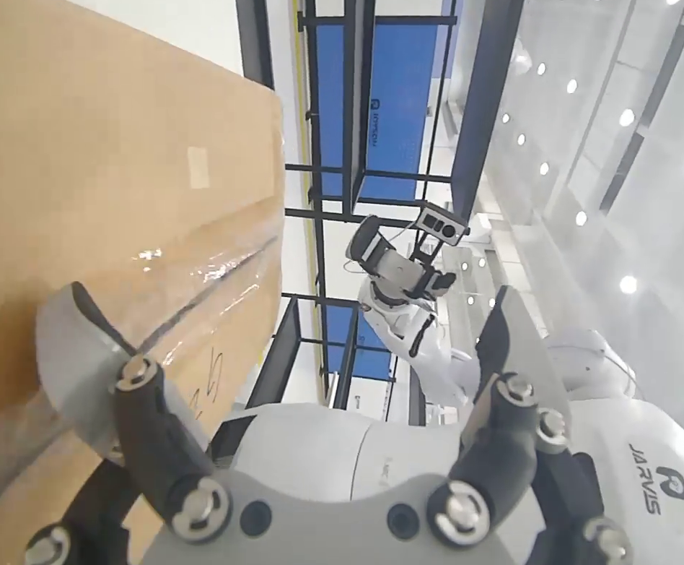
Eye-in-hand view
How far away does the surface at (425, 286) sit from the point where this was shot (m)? The surface at (425, 286) sits about 0.434 m away.
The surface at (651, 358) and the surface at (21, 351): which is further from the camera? the surface at (651, 358)
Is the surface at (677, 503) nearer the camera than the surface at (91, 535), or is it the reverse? The surface at (91, 535).
